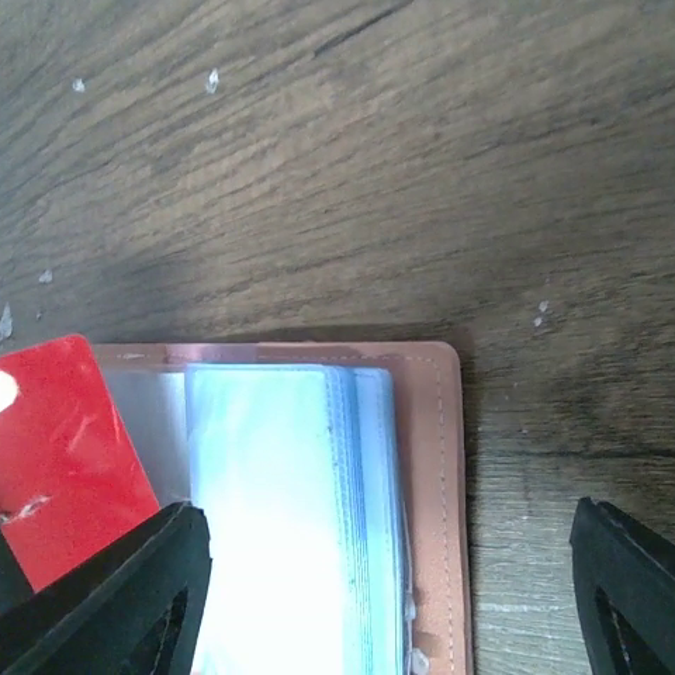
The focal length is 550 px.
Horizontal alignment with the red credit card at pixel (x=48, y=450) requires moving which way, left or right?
Pretty sure it's left.

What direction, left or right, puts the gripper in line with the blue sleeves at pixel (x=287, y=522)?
It's left for the blue sleeves at pixel (x=287, y=522).

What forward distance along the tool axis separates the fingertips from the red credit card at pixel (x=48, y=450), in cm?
That'd be 4.0 cm.

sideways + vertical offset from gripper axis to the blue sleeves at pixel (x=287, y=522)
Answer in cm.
Shift 2.5 cm to the left and 2.7 cm down.

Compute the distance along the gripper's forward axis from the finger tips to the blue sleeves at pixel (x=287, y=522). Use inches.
About 1.2 in along the axis.

